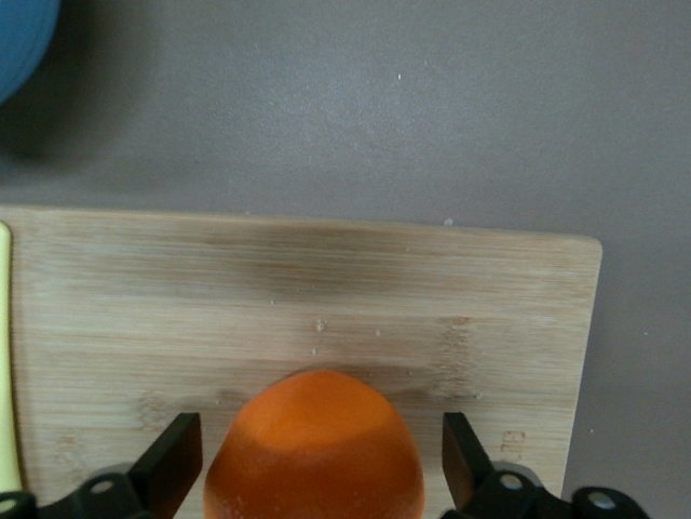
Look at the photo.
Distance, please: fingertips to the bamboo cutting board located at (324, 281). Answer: It's 0.055m.
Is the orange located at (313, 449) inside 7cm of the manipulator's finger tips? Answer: Yes.
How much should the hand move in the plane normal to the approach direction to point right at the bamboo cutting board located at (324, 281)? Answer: Move 0.001m to the right and 0.055m up.
